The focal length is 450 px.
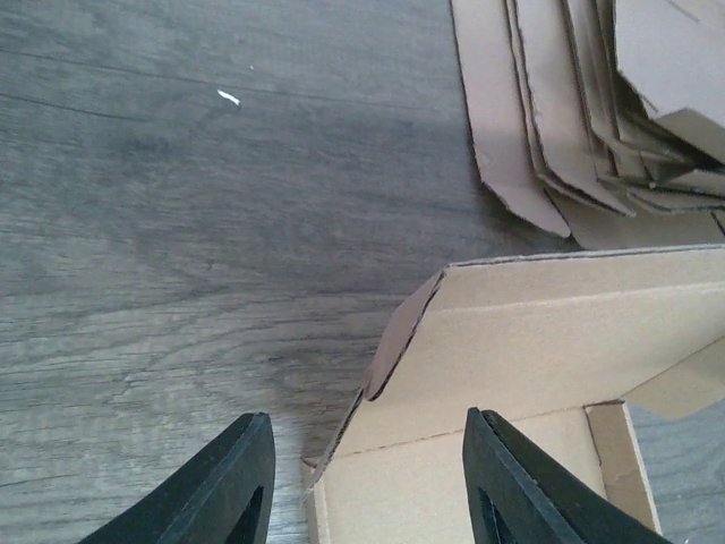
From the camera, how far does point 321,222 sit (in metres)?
0.278

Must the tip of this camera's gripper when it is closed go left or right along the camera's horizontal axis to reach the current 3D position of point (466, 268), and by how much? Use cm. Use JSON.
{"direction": "right", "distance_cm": 2.2}

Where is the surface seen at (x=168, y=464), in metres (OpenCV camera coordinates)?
(-0.098, 0.093, 0.218)

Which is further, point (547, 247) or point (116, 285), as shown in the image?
point (547, 247)

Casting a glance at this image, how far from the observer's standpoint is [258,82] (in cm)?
29.0

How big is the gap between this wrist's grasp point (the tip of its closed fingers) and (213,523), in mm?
40

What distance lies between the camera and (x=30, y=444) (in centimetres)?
20.3

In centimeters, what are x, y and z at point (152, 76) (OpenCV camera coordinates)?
(-13.1, -12.2, 26.8)

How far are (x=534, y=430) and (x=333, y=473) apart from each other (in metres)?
0.134

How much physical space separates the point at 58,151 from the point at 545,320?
260 millimetres

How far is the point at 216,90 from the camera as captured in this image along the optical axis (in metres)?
0.280

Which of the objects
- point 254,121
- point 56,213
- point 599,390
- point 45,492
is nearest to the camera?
point 45,492

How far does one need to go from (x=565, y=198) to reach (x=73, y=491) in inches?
14.04

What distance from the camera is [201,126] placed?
270mm

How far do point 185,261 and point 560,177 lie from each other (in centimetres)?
26.2

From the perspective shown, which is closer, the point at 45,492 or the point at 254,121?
the point at 45,492

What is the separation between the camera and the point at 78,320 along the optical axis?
22.2 cm

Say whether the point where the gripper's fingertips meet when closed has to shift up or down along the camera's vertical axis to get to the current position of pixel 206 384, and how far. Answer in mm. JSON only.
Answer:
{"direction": "down", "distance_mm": 23}

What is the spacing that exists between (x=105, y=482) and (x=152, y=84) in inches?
8.74

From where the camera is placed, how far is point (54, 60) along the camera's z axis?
25.3 cm

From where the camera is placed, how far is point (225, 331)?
24.3 cm

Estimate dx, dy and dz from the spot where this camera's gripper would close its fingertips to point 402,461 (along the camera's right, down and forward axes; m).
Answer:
(0.020, 0.072, 0.159)

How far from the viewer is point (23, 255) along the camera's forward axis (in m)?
0.222

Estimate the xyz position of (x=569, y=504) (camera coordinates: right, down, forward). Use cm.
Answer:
(2.6, 2.9, 5.6)

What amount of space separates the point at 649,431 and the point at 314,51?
1.184 feet

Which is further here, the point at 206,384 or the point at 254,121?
the point at 254,121

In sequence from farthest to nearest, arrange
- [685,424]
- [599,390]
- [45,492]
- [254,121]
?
[685,424]
[254,121]
[599,390]
[45,492]
